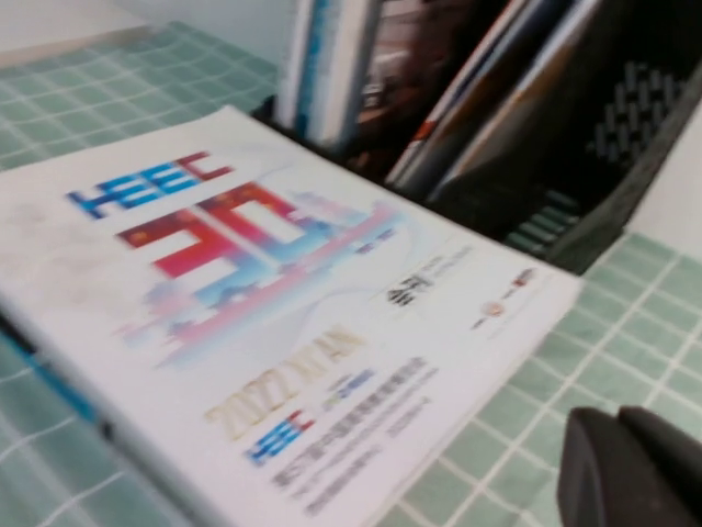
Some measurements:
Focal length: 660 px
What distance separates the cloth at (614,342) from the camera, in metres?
roughly 0.476 metres

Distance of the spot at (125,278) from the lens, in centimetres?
roughly 32.5 centimetres

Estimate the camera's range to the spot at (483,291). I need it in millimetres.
roughly 339 millimetres

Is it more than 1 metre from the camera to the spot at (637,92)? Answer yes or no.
no

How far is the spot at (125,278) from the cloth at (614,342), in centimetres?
roughly 33.9 centimetres

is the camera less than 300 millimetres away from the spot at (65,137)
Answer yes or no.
no

